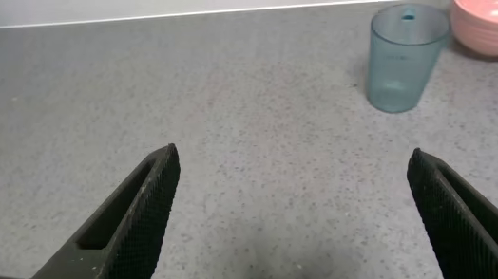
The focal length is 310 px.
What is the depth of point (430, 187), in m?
0.104
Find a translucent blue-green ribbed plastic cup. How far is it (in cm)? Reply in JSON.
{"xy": [410, 25], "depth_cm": 38.1}
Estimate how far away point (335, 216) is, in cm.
34.1
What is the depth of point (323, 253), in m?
0.319
